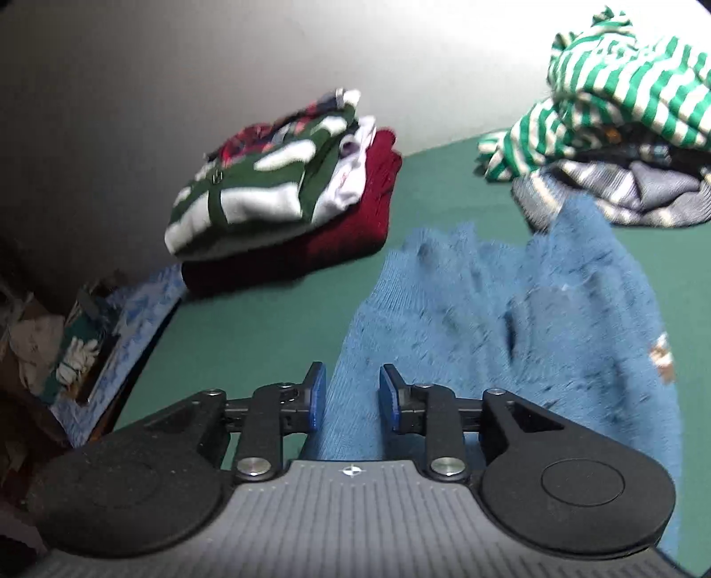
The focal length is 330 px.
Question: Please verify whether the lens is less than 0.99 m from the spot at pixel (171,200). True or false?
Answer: True.

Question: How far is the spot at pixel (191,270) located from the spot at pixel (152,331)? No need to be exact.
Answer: 0.22 m.

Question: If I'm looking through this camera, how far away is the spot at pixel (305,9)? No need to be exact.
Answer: 0.30 m.

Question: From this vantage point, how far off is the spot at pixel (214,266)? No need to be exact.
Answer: 0.37 m.

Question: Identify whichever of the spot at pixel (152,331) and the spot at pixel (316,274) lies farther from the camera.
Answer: The spot at pixel (152,331).

